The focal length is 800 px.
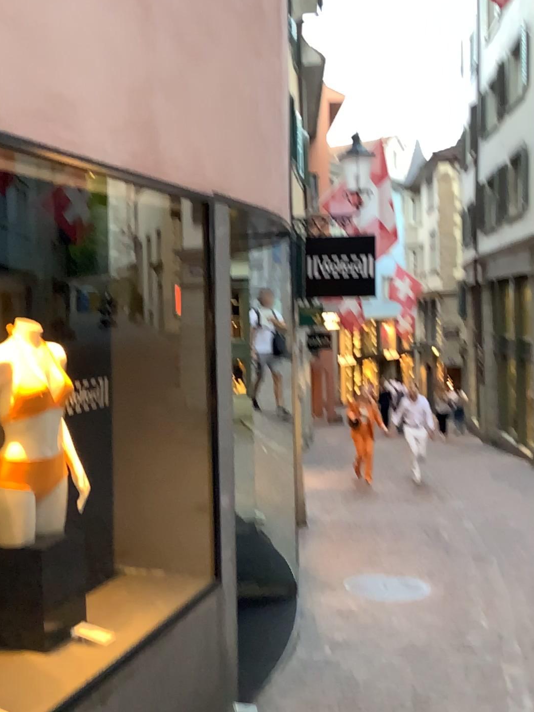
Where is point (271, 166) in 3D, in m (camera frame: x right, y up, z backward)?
(0.02, 1.06, -4.41)

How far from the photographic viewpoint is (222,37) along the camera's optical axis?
3901 mm

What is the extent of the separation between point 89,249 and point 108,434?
91cm

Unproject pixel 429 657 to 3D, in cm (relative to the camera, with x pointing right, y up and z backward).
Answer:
(92, -169, -464)

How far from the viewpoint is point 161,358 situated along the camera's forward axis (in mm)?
3816

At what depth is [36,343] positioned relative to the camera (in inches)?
123

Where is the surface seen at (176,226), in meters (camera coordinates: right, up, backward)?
(-0.43, 0.61, -3.76)

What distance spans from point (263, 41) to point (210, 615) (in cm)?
304

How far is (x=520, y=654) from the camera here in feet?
15.5

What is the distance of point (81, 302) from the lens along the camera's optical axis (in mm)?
3824

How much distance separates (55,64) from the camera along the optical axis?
258 centimetres

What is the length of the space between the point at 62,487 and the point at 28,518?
169 mm

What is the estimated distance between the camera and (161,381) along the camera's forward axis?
3830 mm

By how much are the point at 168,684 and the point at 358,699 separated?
1131 millimetres

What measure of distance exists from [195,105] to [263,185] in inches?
30.5

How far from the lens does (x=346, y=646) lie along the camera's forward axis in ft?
15.7

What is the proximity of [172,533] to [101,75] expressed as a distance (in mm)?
2125

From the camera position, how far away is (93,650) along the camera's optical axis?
295 cm
